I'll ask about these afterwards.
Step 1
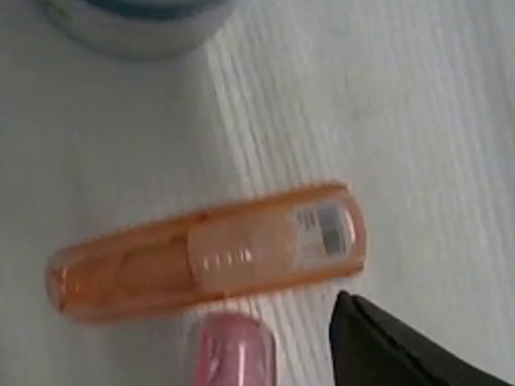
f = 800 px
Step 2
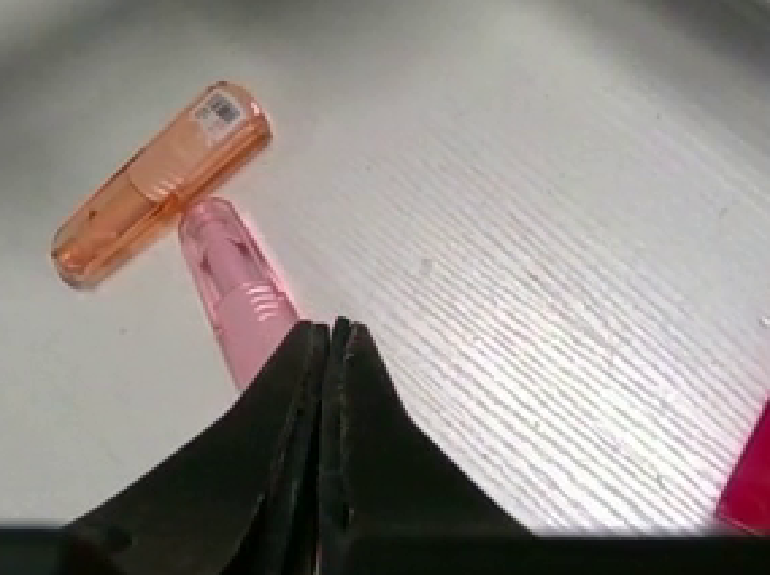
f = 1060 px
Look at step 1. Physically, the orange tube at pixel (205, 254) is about 0.087m in length.
